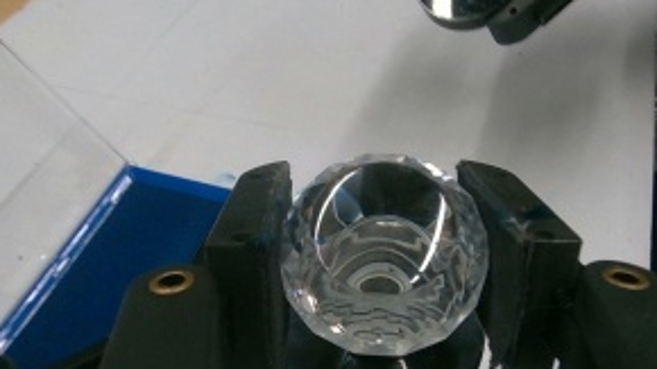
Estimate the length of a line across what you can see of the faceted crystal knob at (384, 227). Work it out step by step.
True size ~ 4.0 cm
Edges: (384, 157), (384, 354)
Size in the image = 354 - 157 = 197 px
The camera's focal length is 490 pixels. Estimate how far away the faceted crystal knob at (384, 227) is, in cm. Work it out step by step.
Distance from the camera = focal length * true size / size in the image = 490 * 4.0 / 197 = 9.9 cm
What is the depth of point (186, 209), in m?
0.258
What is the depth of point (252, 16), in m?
0.379
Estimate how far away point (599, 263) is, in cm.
7.9
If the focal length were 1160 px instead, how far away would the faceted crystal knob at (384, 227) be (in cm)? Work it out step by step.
Distance from the camera = focal length * true size / size in the image = 1160 * 4.0 / 197 = 23.6 cm
